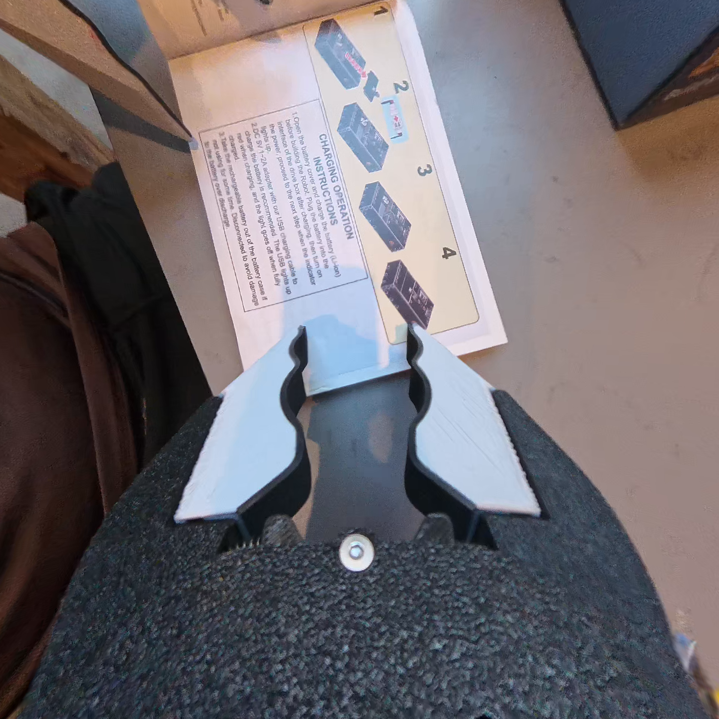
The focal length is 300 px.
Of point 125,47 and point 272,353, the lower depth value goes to point 272,353.
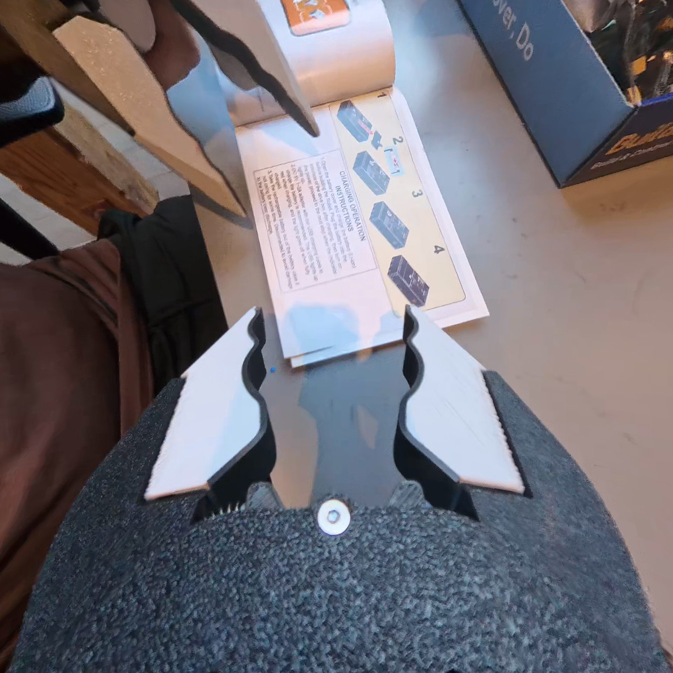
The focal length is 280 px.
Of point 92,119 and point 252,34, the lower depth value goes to point 252,34.
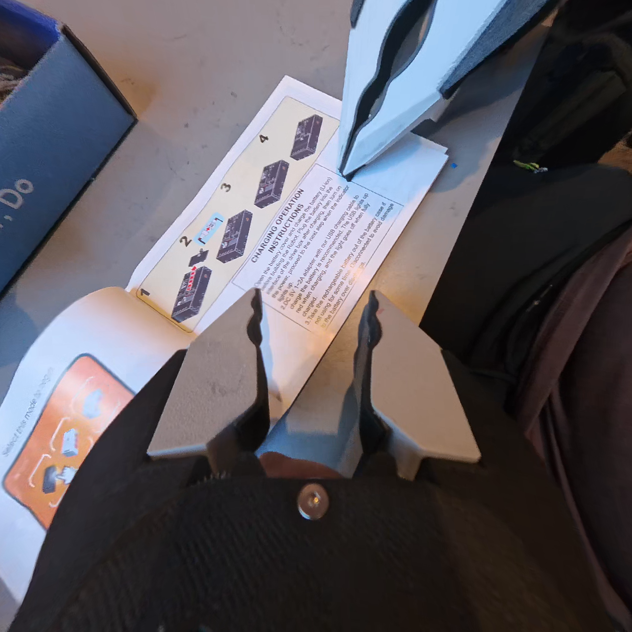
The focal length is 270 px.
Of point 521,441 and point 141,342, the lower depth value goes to point 521,441.
